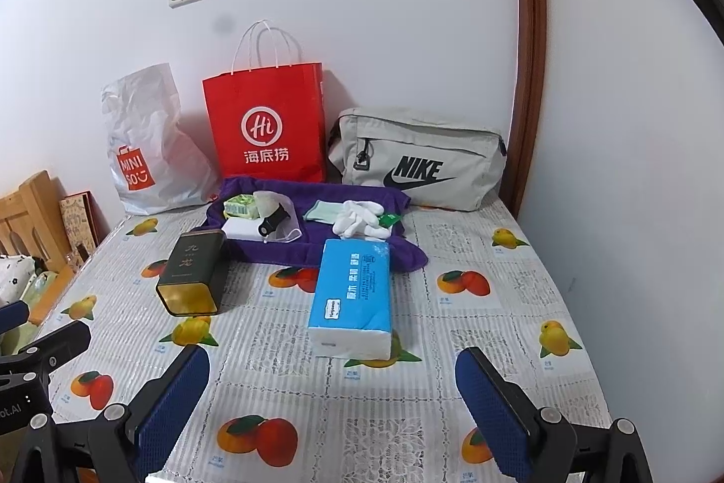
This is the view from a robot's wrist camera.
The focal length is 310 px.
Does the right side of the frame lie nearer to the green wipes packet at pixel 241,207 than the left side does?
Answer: no
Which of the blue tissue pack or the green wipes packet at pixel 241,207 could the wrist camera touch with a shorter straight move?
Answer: the blue tissue pack
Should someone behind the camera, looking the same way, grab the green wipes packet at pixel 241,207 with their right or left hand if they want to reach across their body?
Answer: right
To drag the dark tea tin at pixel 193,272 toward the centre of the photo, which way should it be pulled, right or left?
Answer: right
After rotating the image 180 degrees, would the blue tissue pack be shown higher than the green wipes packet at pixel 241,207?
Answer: yes
